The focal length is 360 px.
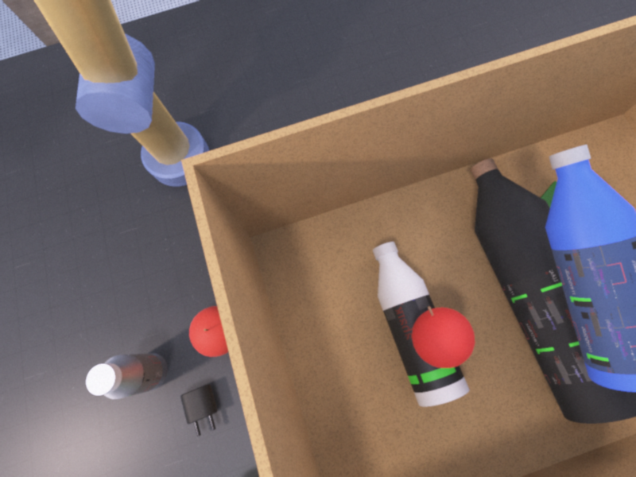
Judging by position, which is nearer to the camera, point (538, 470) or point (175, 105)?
point (538, 470)

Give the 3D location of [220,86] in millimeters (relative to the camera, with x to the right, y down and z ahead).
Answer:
(-160, -250, 593)

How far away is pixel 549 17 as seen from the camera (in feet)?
1.969

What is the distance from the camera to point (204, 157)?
1.013 ft

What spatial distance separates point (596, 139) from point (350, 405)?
518 mm

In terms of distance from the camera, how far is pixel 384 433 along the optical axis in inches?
17.23

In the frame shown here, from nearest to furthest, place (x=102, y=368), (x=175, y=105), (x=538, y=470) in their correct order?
1. (x=102, y=368)
2. (x=538, y=470)
3. (x=175, y=105)

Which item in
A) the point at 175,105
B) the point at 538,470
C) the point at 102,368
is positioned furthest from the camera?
the point at 175,105

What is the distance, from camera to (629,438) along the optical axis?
16.52 inches

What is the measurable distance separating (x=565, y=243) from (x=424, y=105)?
0.179 meters

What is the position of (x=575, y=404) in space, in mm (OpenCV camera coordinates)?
(271, 175, 381)

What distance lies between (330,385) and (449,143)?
33.3cm

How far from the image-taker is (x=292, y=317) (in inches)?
18.94

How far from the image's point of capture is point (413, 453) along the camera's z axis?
1.411 ft

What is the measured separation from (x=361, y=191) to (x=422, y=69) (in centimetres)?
25.5

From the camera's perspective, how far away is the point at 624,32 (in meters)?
0.332

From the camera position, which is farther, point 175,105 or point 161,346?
point 175,105

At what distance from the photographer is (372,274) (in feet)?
1.614

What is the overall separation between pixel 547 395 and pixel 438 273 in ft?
0.627

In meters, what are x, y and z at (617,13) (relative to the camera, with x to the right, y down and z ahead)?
(0.493, -0.370, 0.596)

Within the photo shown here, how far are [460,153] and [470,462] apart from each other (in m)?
0.379

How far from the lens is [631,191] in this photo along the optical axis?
1.664 ft

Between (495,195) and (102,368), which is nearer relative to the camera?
(102,368)
